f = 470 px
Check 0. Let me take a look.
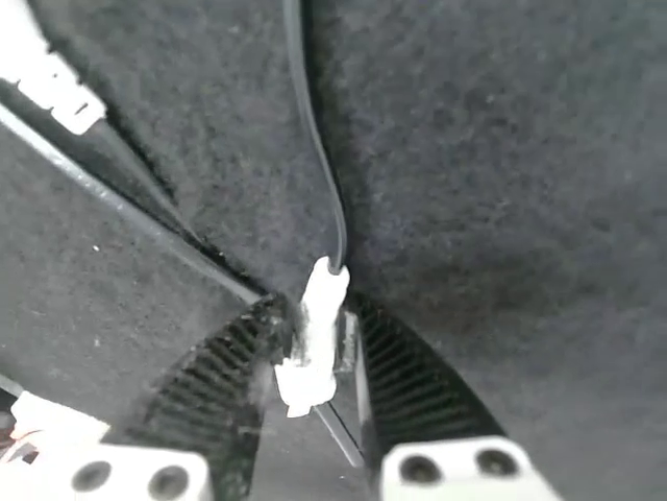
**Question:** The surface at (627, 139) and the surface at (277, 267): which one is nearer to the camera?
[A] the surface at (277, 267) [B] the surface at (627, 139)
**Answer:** B

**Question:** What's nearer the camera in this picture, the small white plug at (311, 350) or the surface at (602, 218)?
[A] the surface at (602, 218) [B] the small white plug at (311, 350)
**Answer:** A

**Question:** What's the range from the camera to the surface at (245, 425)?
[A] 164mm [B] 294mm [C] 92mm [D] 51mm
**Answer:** C

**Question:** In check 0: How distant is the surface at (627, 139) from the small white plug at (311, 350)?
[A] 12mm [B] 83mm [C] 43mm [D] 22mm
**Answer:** B

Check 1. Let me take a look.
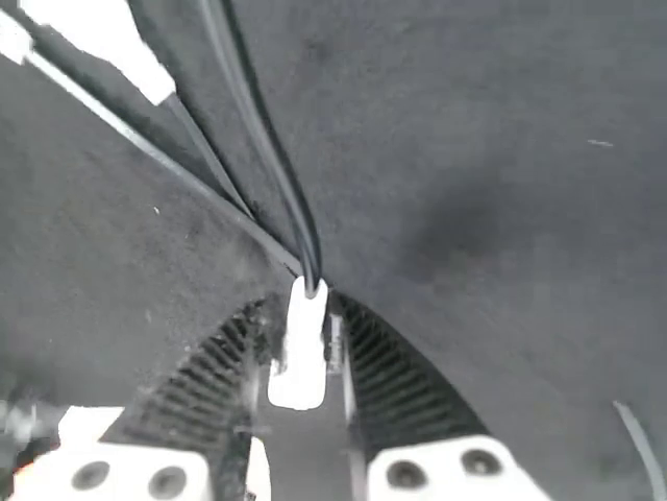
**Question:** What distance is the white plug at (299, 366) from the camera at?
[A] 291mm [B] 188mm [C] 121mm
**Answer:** C

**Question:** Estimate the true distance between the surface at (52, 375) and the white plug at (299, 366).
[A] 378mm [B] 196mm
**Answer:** B

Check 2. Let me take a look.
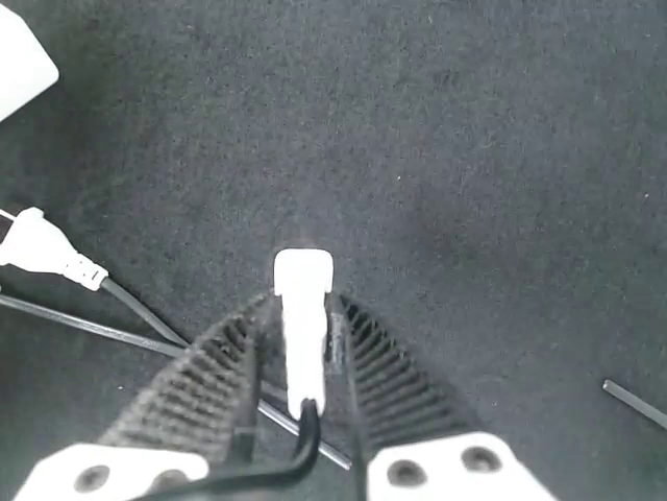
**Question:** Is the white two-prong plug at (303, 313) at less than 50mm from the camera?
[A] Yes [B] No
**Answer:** B

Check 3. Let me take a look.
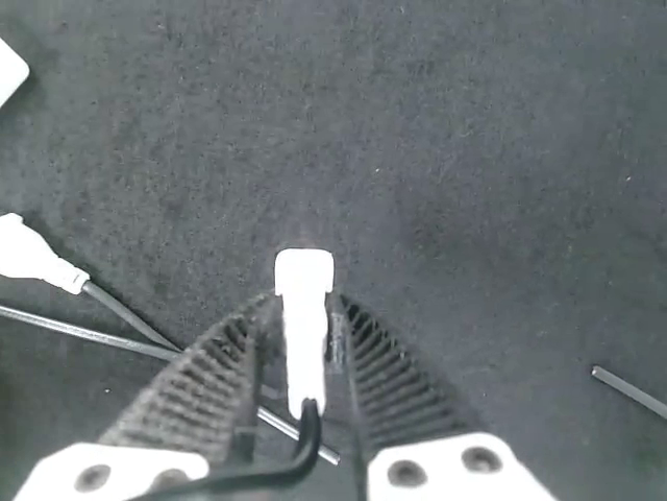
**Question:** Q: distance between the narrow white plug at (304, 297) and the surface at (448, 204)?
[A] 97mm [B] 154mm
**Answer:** A

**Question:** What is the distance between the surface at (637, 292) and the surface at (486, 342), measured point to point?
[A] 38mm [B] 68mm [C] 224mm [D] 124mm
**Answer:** B

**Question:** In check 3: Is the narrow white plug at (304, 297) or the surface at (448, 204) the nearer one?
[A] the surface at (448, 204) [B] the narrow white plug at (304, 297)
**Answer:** B

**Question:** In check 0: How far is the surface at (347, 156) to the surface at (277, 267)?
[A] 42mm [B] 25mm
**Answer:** A

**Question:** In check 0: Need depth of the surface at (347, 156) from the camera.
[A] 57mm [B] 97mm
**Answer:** B

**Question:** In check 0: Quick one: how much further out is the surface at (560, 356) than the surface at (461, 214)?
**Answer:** 21mm

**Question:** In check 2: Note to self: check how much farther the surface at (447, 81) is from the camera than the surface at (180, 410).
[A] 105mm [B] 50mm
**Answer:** A

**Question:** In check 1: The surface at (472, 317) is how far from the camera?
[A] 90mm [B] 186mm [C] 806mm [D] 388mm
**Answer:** B

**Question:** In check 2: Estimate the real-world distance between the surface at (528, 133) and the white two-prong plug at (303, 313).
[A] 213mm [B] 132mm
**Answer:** B

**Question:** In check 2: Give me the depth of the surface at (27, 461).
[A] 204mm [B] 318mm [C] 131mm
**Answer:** A

